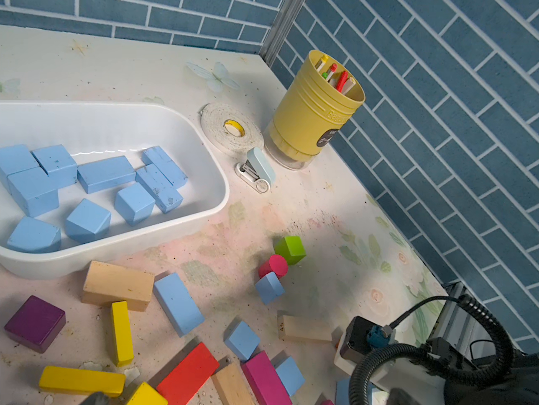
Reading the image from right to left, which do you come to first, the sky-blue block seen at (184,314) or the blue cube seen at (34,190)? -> The sky-blue block
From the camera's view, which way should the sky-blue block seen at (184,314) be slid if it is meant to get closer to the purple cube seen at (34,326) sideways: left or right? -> Left
